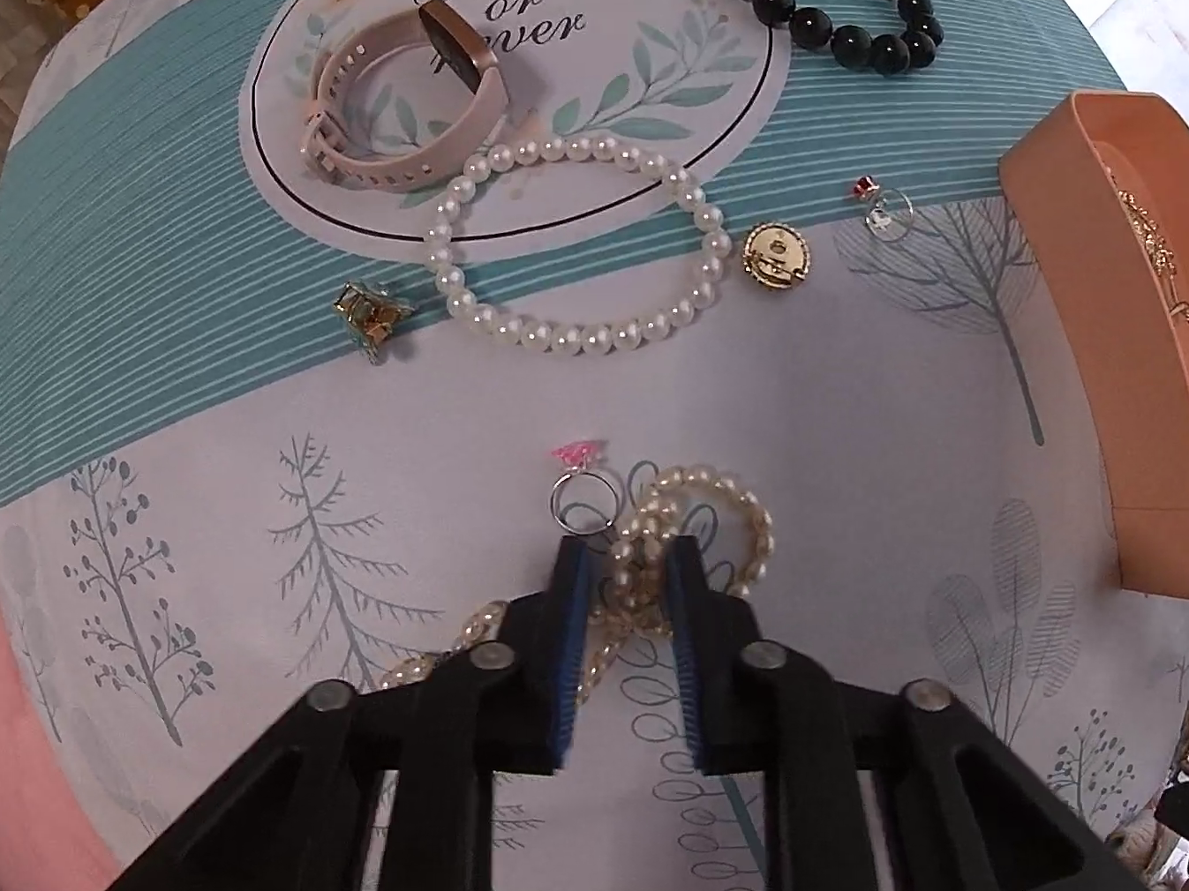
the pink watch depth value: 12.6 centimetres
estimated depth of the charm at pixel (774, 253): 13.7 centimetres
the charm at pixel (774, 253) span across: 1.9 centimetres
